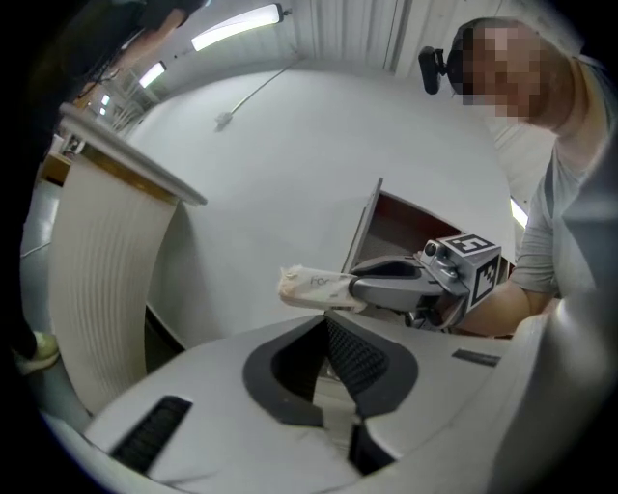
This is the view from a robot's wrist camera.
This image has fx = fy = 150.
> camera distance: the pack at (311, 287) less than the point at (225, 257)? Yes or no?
yes
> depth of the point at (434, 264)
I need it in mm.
152mm or so.
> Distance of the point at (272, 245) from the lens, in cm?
Looks like 50.5cm.
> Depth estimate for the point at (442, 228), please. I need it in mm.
Depth: 375mm.
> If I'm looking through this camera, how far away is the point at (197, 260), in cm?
Estimated at 51.5cm.
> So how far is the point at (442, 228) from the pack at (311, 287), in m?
They're about 0.474m apart.
